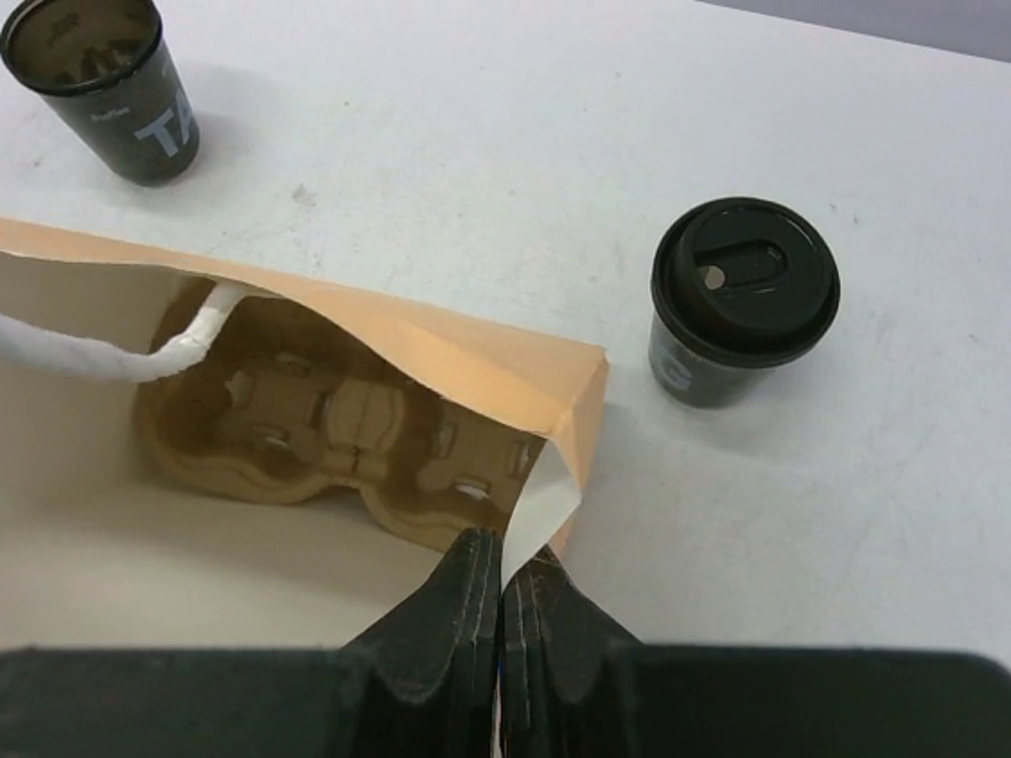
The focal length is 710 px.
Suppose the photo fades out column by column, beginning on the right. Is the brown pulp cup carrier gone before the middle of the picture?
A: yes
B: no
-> B
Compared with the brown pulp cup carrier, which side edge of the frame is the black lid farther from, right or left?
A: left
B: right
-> A
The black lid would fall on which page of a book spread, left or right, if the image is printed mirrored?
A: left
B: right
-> A
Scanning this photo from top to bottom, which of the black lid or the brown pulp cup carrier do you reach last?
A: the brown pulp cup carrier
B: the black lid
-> A
